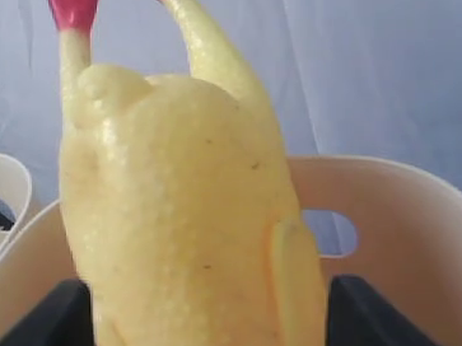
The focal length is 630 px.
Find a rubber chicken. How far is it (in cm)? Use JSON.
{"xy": [192, 244], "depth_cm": 18.5}
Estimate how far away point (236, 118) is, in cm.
21.2
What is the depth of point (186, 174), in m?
0.187
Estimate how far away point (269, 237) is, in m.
0.196
